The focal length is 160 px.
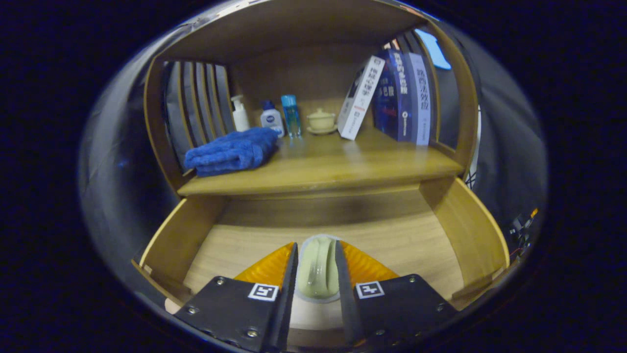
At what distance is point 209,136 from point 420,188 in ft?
1.844

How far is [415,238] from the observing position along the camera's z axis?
235 millimetres

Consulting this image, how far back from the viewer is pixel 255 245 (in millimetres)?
269

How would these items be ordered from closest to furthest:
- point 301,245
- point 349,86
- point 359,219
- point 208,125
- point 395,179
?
point 395,179
point 301,245
point 359,219
point 208,125
point 349,86

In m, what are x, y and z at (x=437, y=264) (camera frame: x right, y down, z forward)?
(0.197, 0.153, 0.174)

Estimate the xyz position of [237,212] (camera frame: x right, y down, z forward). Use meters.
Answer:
(-0.198, 0.084, 0.357)

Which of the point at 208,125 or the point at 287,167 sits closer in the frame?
the point at 287,167

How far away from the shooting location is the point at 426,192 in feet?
0.994

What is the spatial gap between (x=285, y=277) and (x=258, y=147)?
0.239 metres

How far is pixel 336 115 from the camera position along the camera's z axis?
476mm

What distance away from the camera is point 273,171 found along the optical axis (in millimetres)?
255

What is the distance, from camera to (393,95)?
27.6cm

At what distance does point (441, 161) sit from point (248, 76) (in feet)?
2.019

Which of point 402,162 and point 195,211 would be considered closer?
point 402,162

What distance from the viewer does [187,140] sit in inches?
10.40

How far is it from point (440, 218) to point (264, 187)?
0.331 meters

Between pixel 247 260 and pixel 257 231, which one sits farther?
pixel 257 231

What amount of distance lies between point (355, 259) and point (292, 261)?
0.154 feet

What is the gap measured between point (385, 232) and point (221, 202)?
386 mm

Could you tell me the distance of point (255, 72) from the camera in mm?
382

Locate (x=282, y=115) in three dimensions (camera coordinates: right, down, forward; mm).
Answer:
(-112, -250, 467)

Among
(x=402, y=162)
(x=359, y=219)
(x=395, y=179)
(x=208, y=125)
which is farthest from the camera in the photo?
(x=208, y=125)

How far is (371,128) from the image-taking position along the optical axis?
46.1 cm
